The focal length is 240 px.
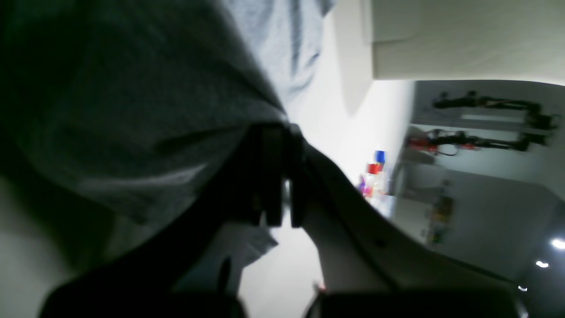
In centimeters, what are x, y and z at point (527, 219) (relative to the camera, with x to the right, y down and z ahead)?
(380.7, 93.2, 370.4)

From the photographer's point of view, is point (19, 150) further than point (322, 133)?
No

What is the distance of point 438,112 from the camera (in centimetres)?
225.9

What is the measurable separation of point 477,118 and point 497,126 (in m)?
0.18

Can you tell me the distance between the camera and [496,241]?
3899 mm

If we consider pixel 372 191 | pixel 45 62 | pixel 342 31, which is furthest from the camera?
pixel 372 191

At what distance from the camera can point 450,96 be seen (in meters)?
2.28

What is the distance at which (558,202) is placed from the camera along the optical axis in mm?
3536

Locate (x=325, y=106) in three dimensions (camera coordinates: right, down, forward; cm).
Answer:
(7.9, -9.8, 45.2)

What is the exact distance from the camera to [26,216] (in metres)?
0.13

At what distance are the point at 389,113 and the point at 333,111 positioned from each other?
0.66 metres

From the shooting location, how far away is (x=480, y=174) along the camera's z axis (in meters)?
3.87

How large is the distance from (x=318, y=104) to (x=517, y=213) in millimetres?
4999

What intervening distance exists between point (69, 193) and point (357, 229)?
6.42 inches

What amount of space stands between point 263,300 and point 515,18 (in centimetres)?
75.7

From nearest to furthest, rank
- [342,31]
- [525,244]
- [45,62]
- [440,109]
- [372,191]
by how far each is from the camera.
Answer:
1. [45,62]
2. [342,31]
3. [372,191]
4. [440,109]
5. [525,244]

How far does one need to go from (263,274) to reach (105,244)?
25.9 centimetres

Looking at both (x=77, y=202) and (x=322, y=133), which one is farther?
(x=322, y=133)

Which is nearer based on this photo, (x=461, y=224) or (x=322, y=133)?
(x=322, y=133)

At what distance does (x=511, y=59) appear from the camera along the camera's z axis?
552mm

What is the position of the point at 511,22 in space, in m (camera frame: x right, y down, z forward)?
(0.495, -0.295, 0.513)

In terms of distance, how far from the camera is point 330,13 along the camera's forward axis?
40.2cm

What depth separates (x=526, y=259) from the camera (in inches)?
148.71
